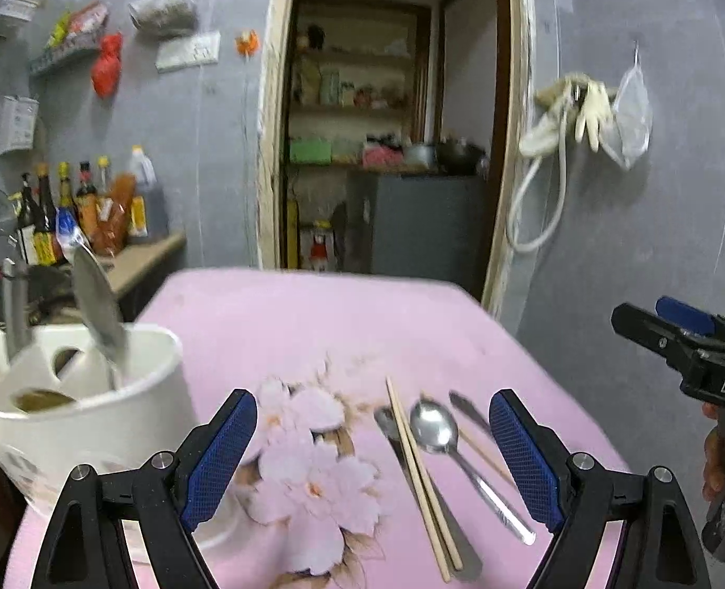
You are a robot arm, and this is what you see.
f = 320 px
Please tell me the depth of the surface at [457, 190] as seen from the camera. No need to be exact. Reply in plain English. -> Estimated at 1.23 meters.
How far are the surface at [457, 190] and the surface at [485, 373] from each other? No need to be exact. Reply in plain English. -> Approximately 1.09 meters.
What's the camera's distance to the surface at [321, 71]? No need to be exact. Reply in plain English. -> The camera is 1.70 meters from the surface at [321, 71].
Tell me how far into the scene the surface at [144, 349] sits, measured from the camera. No need to be exact. Reply in plain English. -> I'd say 0.12 meters.
